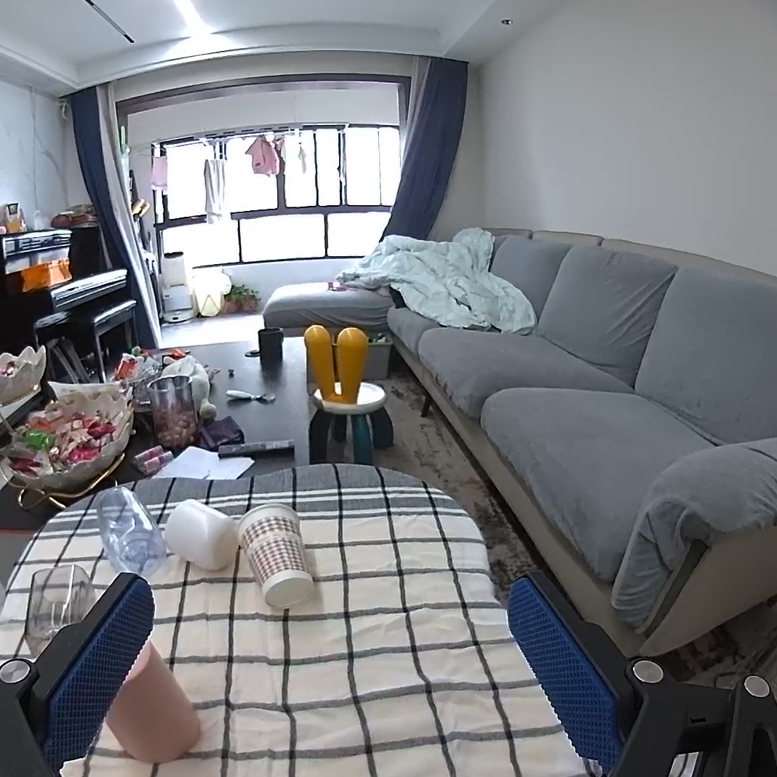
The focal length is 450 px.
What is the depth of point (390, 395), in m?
2.185
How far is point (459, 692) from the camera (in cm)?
32.1
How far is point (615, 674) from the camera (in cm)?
6.4
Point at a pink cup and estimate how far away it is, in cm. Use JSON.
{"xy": [151, 716], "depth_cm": 24.8}
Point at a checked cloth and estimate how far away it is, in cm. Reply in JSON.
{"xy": [382, 743], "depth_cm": 28.7}
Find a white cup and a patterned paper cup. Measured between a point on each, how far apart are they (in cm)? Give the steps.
White cup: pixel (200, 533), depth ≈ 44.3 cm
Patterned paper cup: pixel (269, 530), depth ≈ 43.3 cm
Gap in the image plane ≈ 7.4 cm
Depth gap = 44.3 − 43.3 = 1.0 cm
Distance = √(gap in the image plane² + depth gap²) = √(7.4² + 1.0²) = 7.5 cm
